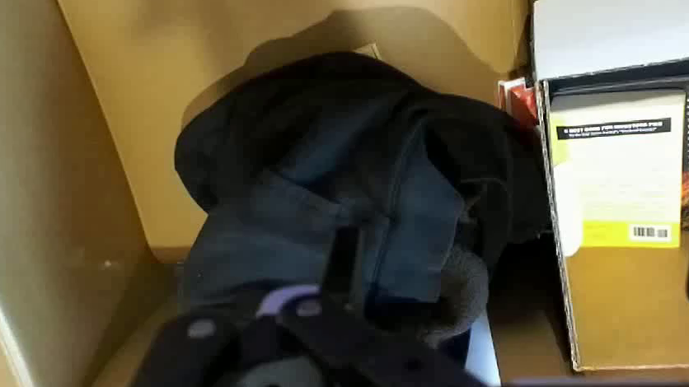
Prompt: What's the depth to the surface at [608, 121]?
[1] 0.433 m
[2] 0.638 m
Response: [2] 0.638 m

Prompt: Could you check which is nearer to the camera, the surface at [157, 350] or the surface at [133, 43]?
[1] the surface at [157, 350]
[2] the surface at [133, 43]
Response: [1] the surface at [157, 350]

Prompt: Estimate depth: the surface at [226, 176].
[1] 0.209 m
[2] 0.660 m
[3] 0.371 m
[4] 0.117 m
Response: [2] 0.660 m

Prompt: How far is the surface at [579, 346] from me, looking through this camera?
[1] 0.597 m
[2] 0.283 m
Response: [1] 0.597 m

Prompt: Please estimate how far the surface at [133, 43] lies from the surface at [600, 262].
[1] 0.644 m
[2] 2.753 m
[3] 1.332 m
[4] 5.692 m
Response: [1] 0.644 m

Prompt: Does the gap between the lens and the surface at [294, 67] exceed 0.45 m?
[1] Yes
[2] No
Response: [1] Yes

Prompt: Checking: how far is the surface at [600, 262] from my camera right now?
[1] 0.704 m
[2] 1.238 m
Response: [1] 0.704 m

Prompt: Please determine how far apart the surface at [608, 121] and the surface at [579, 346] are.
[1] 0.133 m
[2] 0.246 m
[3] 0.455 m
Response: [2] 0.246 m

